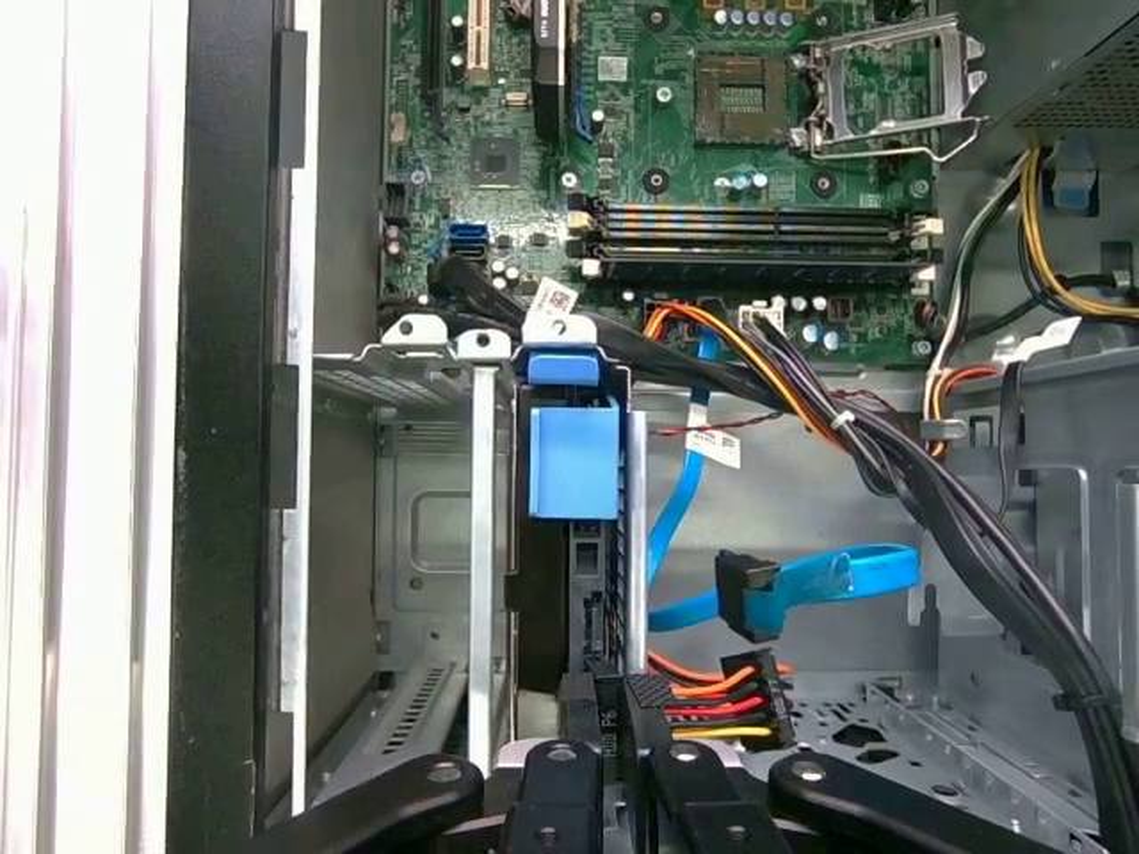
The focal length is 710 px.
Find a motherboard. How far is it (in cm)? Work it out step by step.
Pixel: (712, 125)
Edge pixels: (385, 183), (933, 183)
Span in the image = 933 - 385 = 548 px
True span ~ 24.0 cm
Depth = focal length * true span / span in the image = 710 * 24.0 / 548 = 31.1 cm
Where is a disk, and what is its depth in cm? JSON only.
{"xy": [575, 467], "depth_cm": 16.5}
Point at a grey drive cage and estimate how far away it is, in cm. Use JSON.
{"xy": [436, 536], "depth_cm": 31.9}
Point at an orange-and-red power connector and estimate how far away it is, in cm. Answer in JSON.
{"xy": [764, 700], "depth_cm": 17.7}
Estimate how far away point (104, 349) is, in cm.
32.5
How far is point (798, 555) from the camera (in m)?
0.326
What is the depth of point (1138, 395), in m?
0.204
